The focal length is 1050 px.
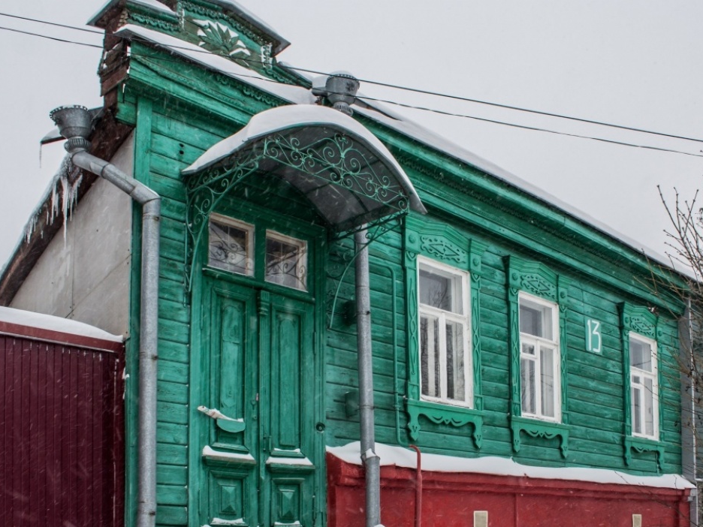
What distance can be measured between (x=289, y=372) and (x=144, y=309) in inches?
65.7

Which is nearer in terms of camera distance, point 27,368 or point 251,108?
point 27,368

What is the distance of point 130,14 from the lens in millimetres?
8576

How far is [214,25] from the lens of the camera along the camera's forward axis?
9.21 m

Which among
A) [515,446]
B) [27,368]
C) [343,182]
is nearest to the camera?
[27,368]

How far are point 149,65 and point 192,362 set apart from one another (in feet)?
7.72

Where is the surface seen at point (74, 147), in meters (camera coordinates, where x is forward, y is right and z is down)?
(8.53, -2.22, -0.93)

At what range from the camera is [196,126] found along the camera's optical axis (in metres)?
8.80

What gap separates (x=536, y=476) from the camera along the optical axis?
449 inches

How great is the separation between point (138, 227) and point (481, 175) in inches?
178

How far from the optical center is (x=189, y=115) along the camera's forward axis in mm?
8736

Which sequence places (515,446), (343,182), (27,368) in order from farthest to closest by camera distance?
(515,446)
(343,182)
(27,368)

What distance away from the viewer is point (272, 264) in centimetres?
919

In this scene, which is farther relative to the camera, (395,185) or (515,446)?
(515,446)

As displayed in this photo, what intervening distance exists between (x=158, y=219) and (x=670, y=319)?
9940mm

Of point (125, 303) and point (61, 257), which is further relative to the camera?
point (61, 257)

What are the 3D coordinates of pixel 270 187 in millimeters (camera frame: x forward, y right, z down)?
(9030, -689, -651)

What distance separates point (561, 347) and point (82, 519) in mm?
6977

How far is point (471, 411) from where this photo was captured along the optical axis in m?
10.9

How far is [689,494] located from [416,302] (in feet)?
21.5

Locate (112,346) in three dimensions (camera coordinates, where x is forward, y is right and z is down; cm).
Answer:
(783, -176, 61)

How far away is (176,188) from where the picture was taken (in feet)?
27.7

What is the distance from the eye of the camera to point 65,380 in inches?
295
